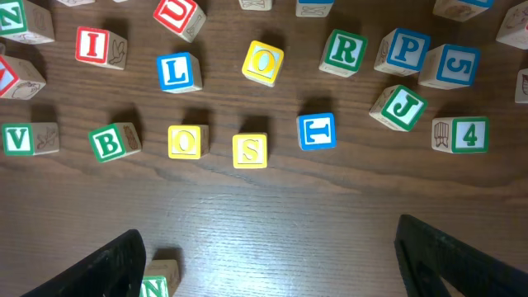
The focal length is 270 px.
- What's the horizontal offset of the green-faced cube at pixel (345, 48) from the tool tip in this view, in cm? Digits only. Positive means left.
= -6.9
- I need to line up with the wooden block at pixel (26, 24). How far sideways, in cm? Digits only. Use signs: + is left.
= 21.2
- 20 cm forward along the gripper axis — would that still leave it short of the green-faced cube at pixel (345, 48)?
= No
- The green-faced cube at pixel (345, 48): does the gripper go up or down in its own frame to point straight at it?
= up
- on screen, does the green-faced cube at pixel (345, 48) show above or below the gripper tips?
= Above
